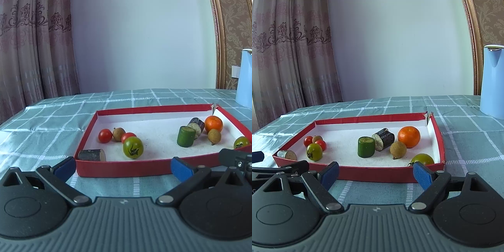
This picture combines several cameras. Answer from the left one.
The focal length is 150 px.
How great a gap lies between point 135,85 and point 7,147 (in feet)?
3.575

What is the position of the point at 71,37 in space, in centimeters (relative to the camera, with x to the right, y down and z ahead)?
(-51.3, -84.3, 112.0)

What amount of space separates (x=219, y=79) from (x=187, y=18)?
0.548 metres

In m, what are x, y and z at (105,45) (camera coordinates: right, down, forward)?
(-0.176, -0.698, 1.108)

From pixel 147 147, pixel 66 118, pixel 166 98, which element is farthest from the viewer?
pixel 166 98

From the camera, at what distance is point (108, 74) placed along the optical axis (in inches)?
48.28

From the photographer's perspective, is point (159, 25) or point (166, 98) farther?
point (159, 25)

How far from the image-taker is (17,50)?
0.627 metres

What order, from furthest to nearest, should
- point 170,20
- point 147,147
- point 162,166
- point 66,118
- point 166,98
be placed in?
point 170,20
point 166,98
point 66,118
point 147,147
point 162,166

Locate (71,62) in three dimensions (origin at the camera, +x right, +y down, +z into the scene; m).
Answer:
(-0.524, -0.610, 1.213)

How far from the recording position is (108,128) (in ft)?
1.102

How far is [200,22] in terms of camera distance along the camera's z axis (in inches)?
31.47

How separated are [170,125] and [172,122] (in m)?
0.014

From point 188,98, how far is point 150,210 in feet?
1.732

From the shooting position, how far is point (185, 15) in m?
0.818

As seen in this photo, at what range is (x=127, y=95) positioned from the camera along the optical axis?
23.32 inches

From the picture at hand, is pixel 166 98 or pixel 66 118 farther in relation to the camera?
pixel 166 98

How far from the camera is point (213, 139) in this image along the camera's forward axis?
239 millimetres

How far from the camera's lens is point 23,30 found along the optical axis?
1.923 feet

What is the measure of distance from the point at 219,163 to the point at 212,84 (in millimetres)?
1072

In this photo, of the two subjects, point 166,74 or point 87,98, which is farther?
point 166,74

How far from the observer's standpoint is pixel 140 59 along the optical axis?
1.095m

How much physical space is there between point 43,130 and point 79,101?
22.0cm
